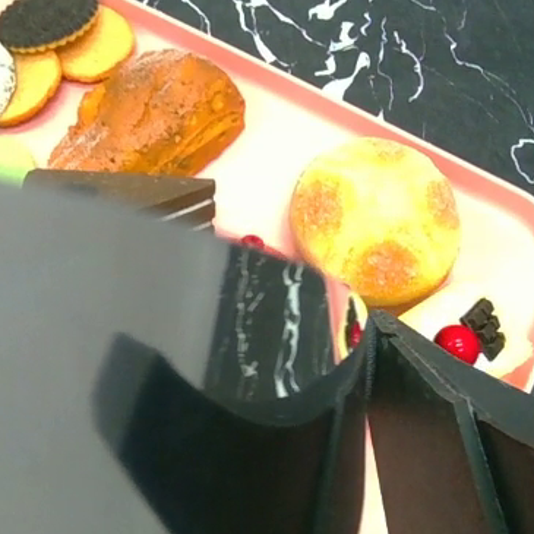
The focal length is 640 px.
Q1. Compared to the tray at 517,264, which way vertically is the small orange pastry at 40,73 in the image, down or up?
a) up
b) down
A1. a) up

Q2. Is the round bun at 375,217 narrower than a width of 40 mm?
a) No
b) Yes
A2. a) No

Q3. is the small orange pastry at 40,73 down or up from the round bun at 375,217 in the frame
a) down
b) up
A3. b) up

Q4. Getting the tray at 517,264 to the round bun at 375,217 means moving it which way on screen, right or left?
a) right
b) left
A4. b) left

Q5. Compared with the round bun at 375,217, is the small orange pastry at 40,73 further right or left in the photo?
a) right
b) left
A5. b) left

